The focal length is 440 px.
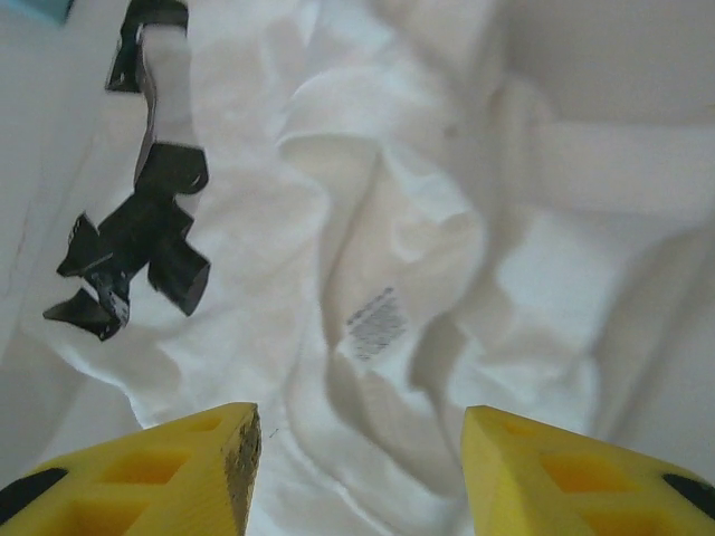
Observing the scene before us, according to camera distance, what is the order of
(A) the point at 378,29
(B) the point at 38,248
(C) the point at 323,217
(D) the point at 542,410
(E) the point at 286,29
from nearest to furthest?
(A) the point at 378,29, (D) the point at 542,410, (C) the point at 323,217, (E) the point at 286,29, (B) the point at 38,248

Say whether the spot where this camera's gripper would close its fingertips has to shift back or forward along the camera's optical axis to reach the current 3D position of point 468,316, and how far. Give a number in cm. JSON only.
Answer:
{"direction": "forward", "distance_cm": 8.0}

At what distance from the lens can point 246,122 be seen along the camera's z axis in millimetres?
246

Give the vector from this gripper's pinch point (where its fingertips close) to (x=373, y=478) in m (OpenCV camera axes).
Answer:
(0.007, 0.057, 0.095)

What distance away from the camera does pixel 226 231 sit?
245mm

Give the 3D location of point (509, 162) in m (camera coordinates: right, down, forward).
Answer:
(0.062, -0.042, 0.174)

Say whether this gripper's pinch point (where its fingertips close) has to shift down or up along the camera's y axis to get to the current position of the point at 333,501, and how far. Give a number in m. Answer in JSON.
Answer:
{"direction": "down", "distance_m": 0.072}

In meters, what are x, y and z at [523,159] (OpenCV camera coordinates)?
(0.066, -0.043, 0.172)

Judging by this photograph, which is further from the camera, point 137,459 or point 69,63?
point 69,63

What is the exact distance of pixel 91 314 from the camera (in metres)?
0.272

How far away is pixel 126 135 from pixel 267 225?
0.145 meters

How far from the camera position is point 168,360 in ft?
0.836

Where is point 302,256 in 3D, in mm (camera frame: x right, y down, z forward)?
(-26, -6, 218)

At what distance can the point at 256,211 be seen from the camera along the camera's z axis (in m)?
0.236

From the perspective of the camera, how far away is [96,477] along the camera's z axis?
0.063m

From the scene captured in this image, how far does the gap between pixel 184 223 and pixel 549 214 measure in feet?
0.590

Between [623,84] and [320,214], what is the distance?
0.134m

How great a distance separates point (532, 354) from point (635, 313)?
1.45 inches

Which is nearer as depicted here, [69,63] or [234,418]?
[234,418]

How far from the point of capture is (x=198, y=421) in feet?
0.265

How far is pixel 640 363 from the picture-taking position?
5.80 inches

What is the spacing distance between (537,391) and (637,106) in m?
0.109

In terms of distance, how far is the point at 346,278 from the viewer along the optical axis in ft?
0.669

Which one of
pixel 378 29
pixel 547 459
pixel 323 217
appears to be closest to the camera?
pixel 547 459

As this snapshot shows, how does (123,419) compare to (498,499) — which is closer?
(498,499)

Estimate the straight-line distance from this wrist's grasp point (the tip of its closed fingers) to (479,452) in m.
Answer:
0.025

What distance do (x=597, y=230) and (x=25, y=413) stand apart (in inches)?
15.77
